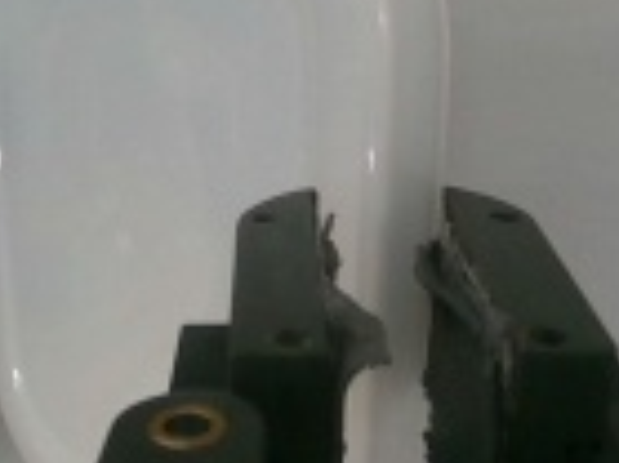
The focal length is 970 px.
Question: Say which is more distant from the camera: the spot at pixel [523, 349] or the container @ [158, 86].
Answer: the container @ [158, 86]

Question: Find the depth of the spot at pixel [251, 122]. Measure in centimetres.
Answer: roughly 12.3 cm

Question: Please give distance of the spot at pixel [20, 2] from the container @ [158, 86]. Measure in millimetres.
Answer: roughly 44 mm

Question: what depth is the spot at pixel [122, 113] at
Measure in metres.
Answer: roughly 0.156 m

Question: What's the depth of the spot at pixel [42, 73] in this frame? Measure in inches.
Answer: roughly 6.7 in

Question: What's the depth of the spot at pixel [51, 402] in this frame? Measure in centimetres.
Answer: roughly 18.5 cm

